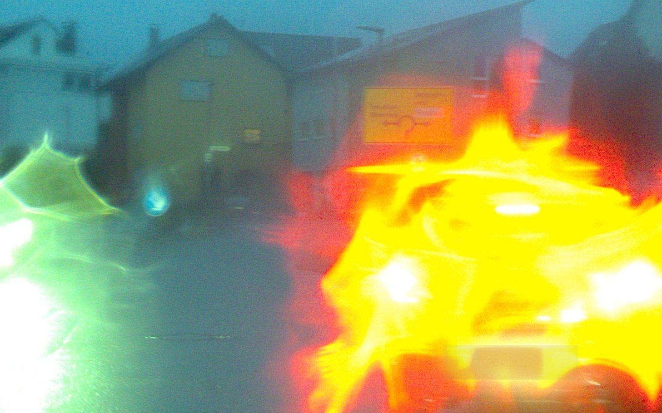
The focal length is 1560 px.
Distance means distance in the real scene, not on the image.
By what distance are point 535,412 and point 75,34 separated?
243 feet

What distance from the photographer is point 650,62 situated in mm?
49975

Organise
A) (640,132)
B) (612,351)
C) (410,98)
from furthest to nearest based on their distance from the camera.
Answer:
1. (640,132)
2. (410,98)
3. (612,351)

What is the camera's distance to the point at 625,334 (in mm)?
8146

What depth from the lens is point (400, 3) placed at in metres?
31.9

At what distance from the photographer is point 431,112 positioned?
105ft

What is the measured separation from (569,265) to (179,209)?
2983 centimetres

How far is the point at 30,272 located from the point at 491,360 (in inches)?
744

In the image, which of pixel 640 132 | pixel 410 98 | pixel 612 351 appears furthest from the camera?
pixel 640 132

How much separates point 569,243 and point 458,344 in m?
0.81

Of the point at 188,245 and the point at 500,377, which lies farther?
the point at 188,245

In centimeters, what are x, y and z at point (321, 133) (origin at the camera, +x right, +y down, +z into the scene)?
(-21, -150, 3216)

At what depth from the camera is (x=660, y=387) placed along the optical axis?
8143 millimetres

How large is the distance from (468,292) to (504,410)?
2.18 ft

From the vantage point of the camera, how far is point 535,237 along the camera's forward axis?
844cm

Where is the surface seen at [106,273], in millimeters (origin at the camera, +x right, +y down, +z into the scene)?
(-5393, 1616, 37543)

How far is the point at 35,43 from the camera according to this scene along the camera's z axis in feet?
261

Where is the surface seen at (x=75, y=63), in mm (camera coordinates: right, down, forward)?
(-12531, -6959, 76741)

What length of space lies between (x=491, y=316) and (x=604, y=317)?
600 millimetres

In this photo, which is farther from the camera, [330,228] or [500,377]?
[330,228]

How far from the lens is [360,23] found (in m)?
31.9

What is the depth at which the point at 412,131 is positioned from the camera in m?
32.1

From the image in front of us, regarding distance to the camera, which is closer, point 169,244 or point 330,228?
point 330,228
